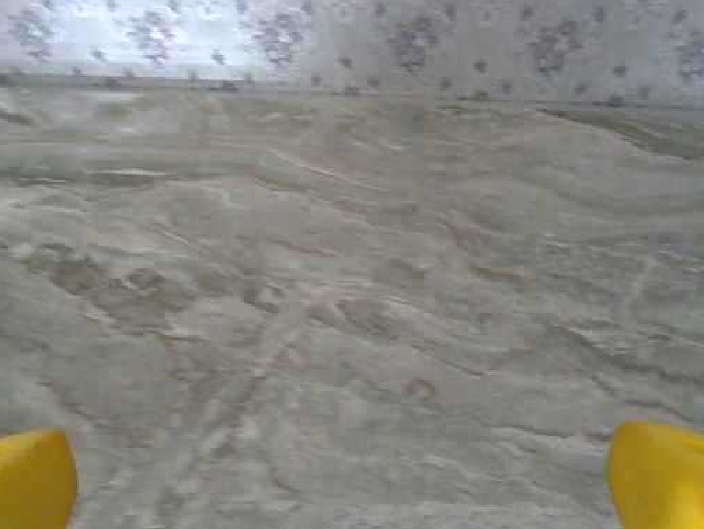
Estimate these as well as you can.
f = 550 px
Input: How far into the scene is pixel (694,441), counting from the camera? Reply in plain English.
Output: Roughly 8.4 cm from the viewpoint.
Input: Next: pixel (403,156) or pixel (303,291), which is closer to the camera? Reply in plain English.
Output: Pixel (303,291) is nearer the lens.
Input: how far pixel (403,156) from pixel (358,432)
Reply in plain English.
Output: My estimate is 21.8 cm.
